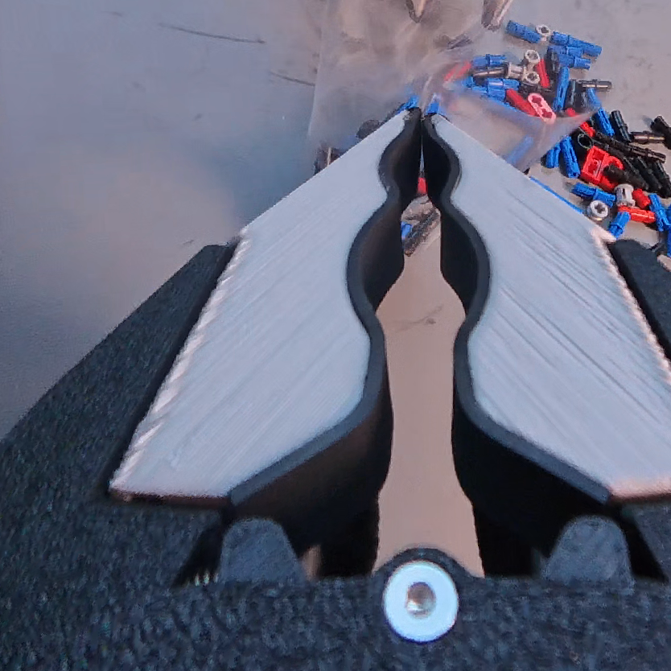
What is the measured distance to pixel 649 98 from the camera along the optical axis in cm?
26.1

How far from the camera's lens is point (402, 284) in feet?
0.702

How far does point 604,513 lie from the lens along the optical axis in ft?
0.215

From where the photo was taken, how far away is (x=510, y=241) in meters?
0.093

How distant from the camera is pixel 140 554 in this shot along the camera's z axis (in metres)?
0.068

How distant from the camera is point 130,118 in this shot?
0.217 m

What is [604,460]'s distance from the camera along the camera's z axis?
0.224 feet
